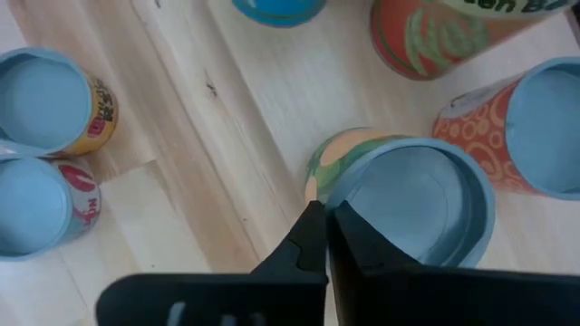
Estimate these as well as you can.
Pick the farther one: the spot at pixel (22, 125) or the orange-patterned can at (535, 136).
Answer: spot at pixel (22, 125)
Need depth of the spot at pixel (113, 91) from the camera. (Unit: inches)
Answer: 8.4
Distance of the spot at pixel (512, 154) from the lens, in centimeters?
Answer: 13.2
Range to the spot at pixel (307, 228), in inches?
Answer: 3.2
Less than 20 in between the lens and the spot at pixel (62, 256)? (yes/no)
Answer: Yes.
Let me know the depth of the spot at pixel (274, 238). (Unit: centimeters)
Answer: 22.0
